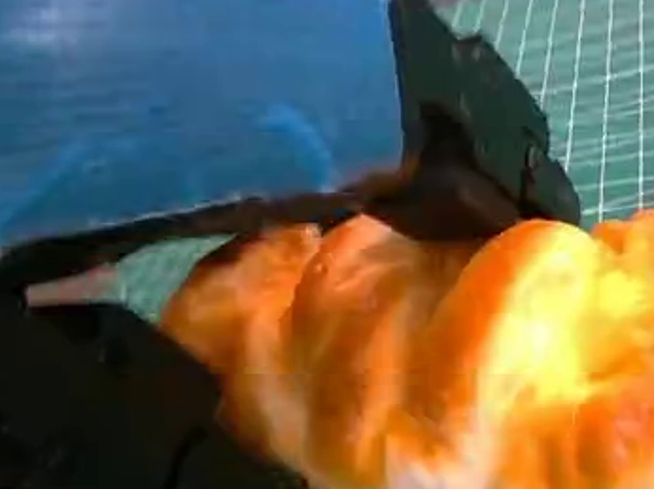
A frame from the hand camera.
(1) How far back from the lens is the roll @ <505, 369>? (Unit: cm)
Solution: Roughly 10.8 cm.
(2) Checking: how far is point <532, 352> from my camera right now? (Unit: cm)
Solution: The camera is 11.0 cm from point <532, 352>.
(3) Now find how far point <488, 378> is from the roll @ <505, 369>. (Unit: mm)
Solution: Roughly 3 mm in a straight line.
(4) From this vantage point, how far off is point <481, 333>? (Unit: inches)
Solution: 4.3 in from the camera.
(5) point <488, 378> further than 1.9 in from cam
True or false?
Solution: True.
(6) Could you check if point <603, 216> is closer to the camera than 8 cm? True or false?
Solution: False.
